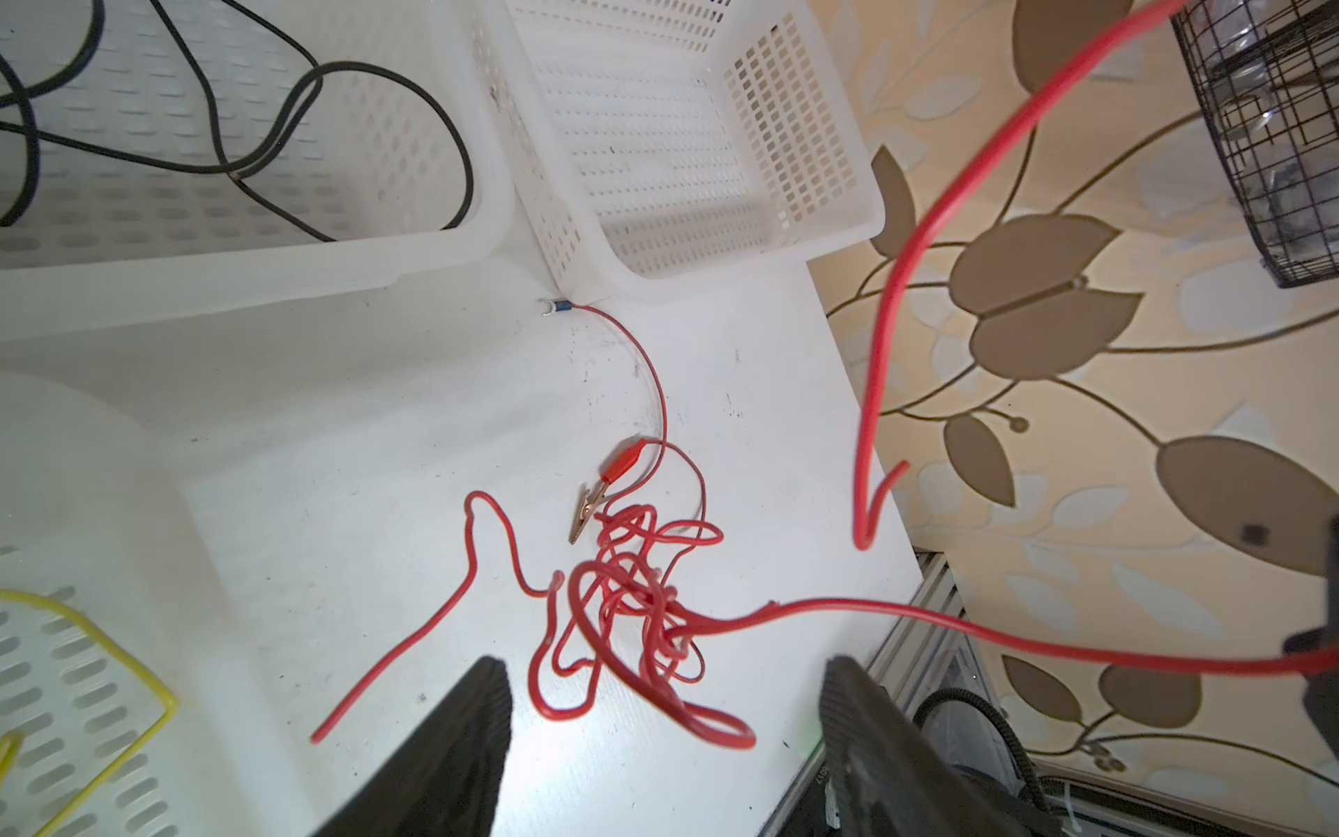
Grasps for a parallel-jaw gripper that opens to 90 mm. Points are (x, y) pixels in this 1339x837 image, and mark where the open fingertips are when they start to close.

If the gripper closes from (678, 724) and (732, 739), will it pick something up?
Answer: No

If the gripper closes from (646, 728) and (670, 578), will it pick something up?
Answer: Yes

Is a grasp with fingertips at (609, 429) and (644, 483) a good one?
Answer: Yes

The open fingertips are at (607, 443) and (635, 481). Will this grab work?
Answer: Yes

